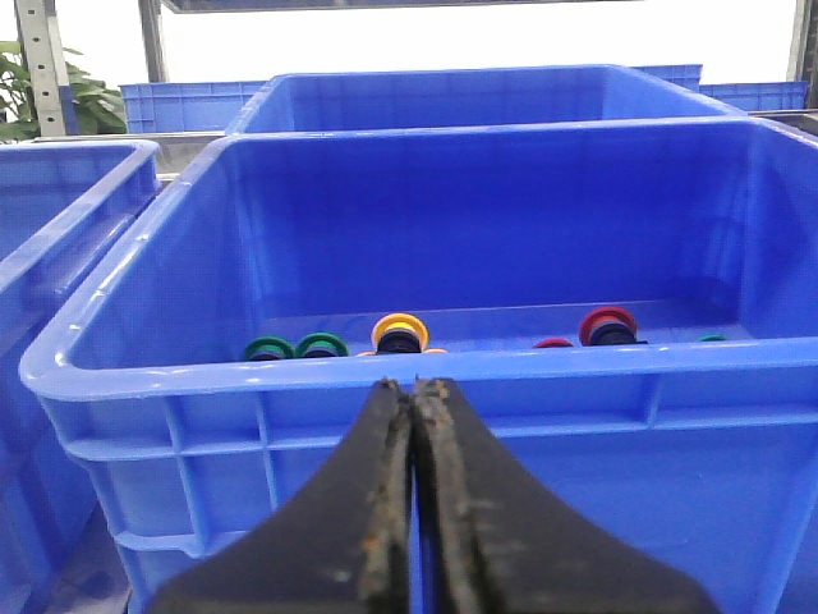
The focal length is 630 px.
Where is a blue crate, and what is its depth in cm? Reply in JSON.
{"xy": [353, 101], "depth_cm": 76.8}
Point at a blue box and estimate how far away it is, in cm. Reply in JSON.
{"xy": [157, 108], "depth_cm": 134.7}
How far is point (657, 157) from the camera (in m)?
0.50
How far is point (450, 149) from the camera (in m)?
0.48
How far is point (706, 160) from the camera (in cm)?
50.0
